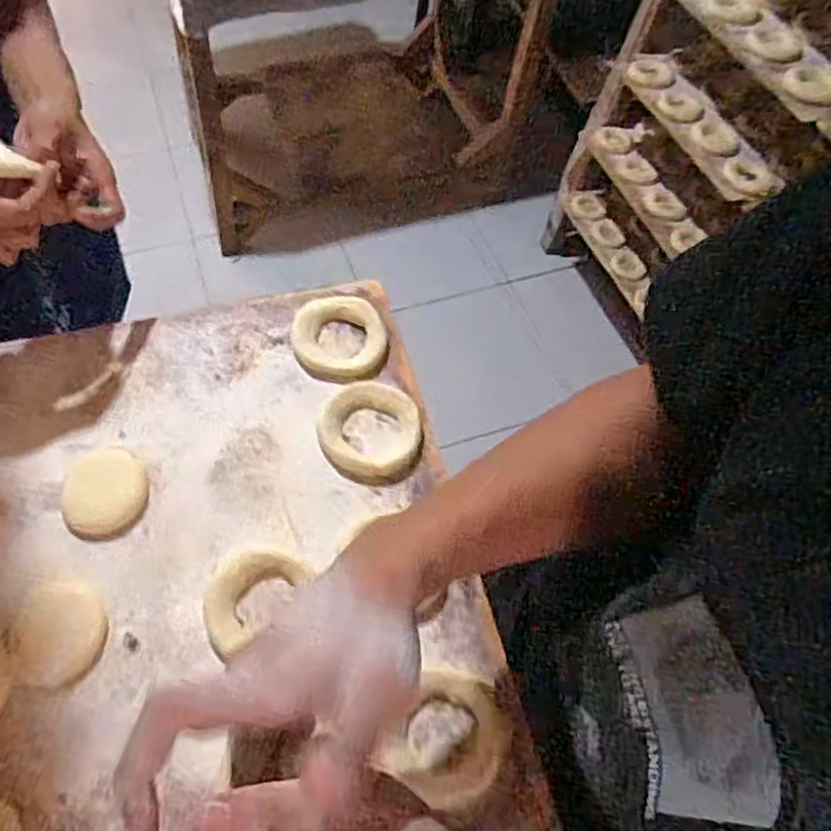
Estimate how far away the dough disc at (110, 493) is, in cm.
50.0
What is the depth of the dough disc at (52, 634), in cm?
45.3
